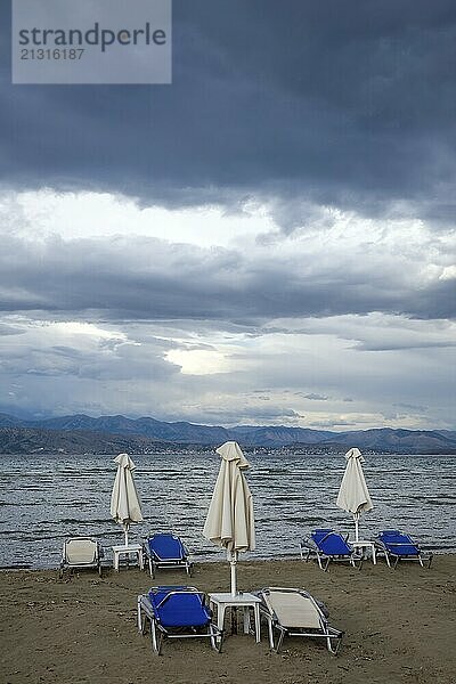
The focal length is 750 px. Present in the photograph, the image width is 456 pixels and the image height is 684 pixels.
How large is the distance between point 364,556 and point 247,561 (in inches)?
107

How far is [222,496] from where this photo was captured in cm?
1069

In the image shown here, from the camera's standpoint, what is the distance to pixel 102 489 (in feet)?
179

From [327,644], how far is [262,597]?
1109 millimetres

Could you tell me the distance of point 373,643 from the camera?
1027 cm

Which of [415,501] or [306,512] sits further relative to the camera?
[415,501]

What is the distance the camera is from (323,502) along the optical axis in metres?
42.2

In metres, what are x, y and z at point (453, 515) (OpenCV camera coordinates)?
(10.37, 8.01, 34.50)

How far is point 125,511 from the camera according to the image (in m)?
16.3

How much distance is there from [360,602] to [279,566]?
4.31 metres

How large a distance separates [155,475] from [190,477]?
162 inches

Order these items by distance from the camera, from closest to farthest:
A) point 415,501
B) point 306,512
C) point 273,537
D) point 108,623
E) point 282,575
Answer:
point 108,623 → point 282,575 → point 273,537 → point 306,512 → point 415,501

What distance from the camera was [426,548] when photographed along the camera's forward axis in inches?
897

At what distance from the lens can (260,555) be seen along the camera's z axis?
68.6 feet

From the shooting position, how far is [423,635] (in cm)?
1066

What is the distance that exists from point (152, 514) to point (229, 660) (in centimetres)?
2570

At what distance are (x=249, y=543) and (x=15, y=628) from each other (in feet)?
12.2

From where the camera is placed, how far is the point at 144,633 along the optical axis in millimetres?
10539

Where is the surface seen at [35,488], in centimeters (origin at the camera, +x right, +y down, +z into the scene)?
(-1429, 1090, 5575)

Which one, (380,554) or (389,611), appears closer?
(389,611)

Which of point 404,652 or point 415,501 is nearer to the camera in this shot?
point 404,652

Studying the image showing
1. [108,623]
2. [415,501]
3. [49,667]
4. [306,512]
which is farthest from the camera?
[415,501]

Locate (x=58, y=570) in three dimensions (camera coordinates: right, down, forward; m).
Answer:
(-3.72, 5.02, 16.47)
